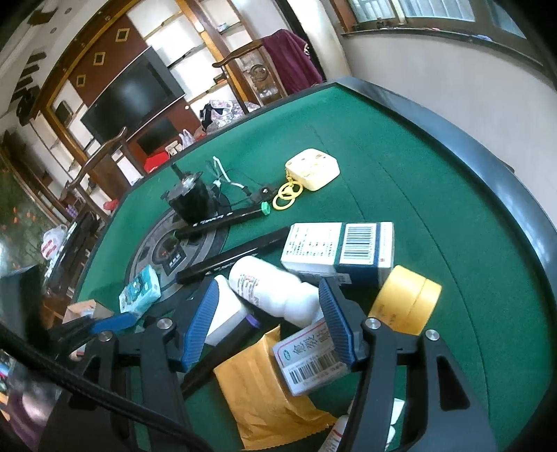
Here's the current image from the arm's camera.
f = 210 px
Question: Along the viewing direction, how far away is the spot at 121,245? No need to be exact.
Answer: 40 centimeters.

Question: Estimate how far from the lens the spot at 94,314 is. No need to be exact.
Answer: 22 centimeters.

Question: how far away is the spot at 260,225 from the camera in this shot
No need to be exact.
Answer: 23 centimeters.

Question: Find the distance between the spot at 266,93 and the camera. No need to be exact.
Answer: 102 centimeters.

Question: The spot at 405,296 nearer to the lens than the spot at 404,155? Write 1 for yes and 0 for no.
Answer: 1

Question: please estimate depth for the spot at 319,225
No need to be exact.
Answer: 15 centimeters.

